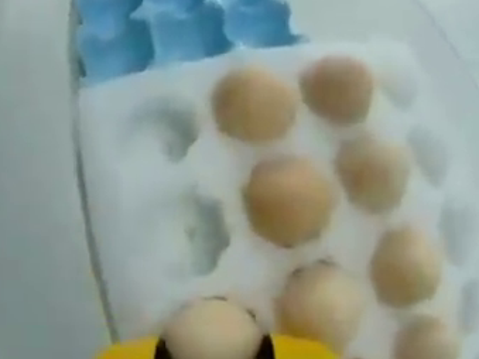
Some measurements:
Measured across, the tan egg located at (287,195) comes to 4.0 cm.
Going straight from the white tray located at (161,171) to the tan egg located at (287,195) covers 5.9 cm.
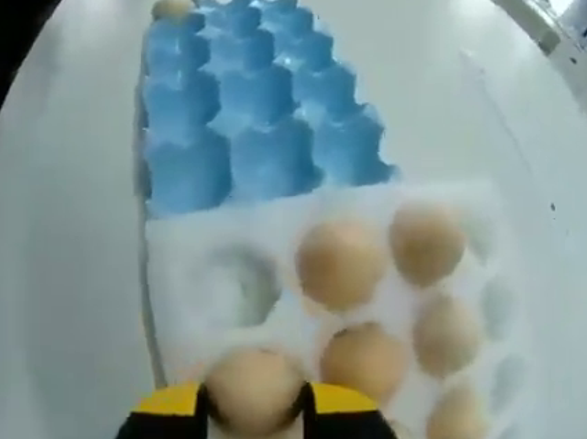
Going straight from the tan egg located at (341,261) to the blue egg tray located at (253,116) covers 10.3 cm.
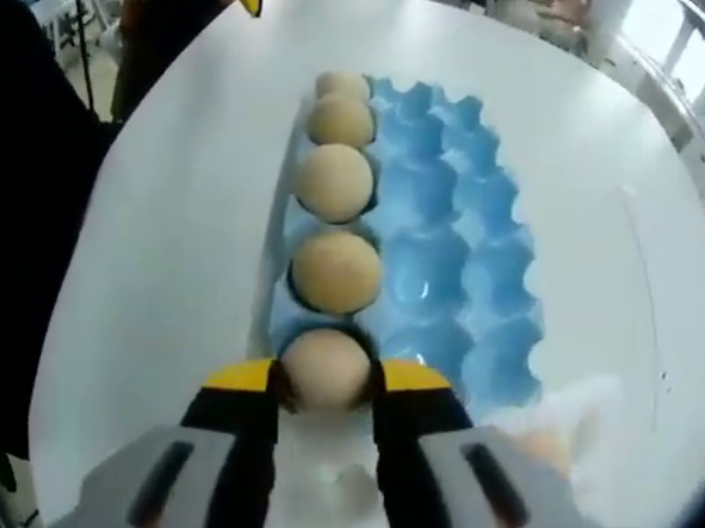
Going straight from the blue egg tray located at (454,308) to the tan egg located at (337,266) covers 6.3 cm.
